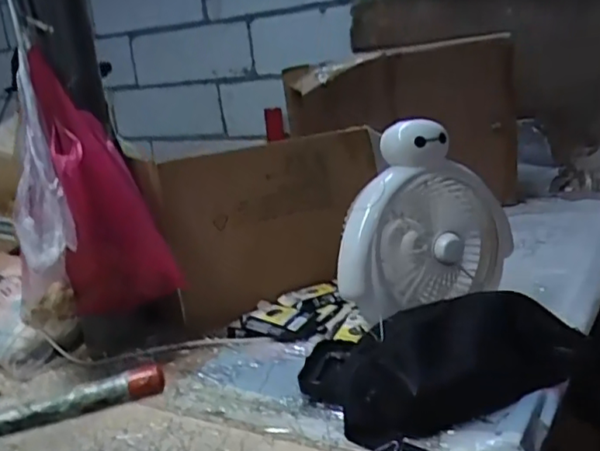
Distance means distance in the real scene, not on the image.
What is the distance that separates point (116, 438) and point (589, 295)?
67.2 centimetres

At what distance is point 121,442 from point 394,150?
1.506ft

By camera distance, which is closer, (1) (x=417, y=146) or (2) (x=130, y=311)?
(1) (x=417, y=146)

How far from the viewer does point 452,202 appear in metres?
0.819

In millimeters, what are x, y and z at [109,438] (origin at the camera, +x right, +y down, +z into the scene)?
(-206, 229, 653)

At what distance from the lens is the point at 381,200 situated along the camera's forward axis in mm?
757

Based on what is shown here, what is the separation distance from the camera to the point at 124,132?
2432mm

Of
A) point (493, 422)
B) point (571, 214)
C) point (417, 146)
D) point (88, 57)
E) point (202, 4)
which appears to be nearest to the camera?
point (493, 422)

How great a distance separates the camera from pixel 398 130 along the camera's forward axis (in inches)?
27.91

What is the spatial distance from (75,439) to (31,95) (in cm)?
40.3

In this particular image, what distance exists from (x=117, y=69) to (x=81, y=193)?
6.639 ft

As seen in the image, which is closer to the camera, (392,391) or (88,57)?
(392,391)

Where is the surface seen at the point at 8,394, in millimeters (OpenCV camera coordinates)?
(-365, 212, 764)

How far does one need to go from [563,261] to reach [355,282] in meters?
0.453

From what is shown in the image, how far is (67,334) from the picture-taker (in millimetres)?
846

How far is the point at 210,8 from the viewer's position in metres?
2.453

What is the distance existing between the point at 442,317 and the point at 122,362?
0.448m

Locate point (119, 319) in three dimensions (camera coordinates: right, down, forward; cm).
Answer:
(-24.6, 12.9, 82.9)

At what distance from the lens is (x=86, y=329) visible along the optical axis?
0.846 metres

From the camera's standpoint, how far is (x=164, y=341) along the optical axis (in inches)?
33.82

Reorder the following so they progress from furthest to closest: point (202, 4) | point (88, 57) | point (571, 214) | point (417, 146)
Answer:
1. point (202, 4)
2. point (571, 214)
3. point (88, 57)
4. point (417, 146)

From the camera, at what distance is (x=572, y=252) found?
1.048 m

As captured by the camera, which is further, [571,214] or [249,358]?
[571,214]
